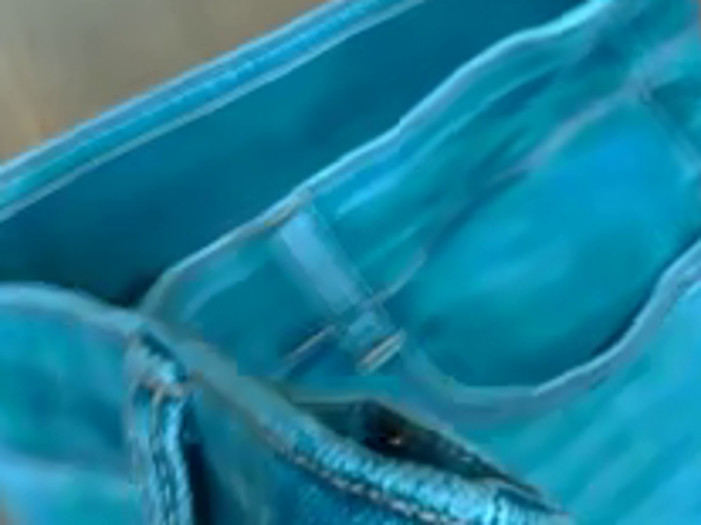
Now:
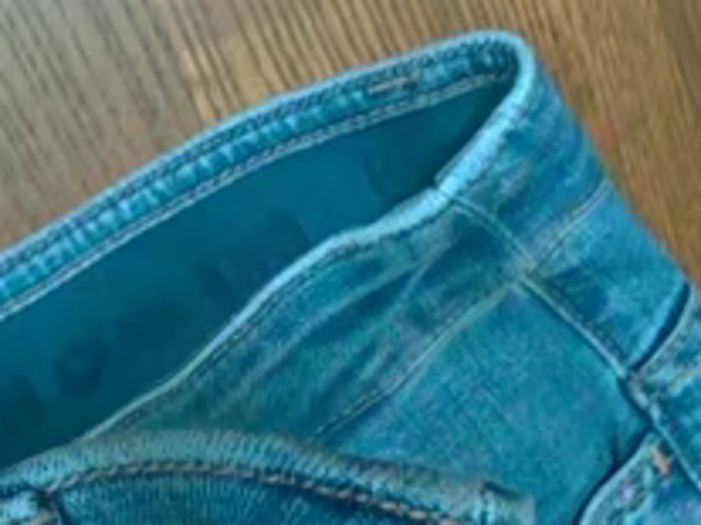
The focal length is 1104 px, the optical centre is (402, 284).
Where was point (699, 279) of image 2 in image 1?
out of view
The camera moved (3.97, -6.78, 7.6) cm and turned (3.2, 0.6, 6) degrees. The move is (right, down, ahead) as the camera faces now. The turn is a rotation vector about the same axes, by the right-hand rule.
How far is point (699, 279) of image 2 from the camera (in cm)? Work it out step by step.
In image 1: out of view, so can't triangulate
Depth ≈ 25.0 cm
